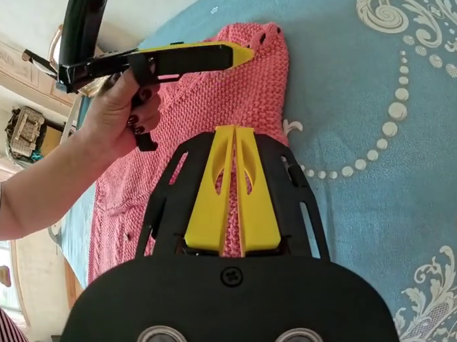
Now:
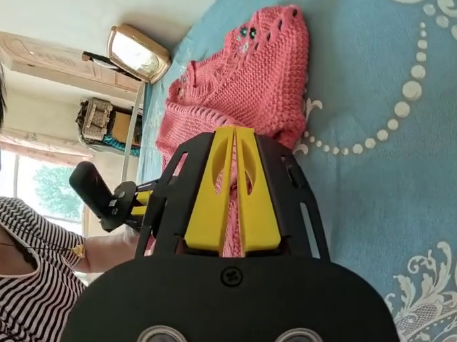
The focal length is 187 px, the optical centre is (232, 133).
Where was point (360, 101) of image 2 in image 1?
[346, 122]
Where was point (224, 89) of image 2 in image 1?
[181, 103]
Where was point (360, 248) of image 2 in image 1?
[362, 272]
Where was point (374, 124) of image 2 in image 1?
[362, 145]
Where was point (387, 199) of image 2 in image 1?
[384, 217]
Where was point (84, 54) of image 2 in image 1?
[25, 52]
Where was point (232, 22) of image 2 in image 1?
[193, 37]
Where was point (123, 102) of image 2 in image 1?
[55, 116]
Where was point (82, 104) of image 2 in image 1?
[14, 111]
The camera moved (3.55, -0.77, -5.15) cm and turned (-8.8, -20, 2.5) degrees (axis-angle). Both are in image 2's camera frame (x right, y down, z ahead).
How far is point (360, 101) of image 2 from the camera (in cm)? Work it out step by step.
Same point in image 1: (346, 122)
Lens distortion: too large to triangulate
Depth by eye ≈ 17.5 cm
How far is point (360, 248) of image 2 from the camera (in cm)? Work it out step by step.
Same point in image 1: (362, 272)
Lens distortion: too large to triangulate
Depth by eye ≈ 14.0 cm
